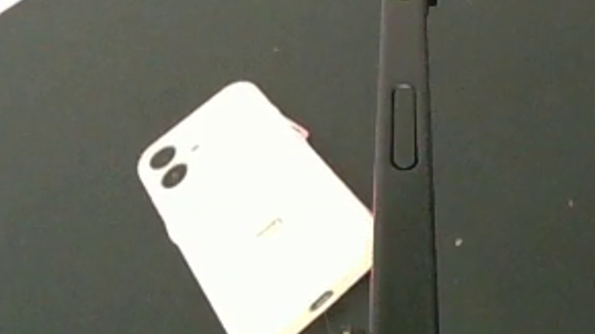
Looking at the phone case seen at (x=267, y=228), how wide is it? 7.5 centimetres
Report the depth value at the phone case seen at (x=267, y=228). 35.4 centimetres
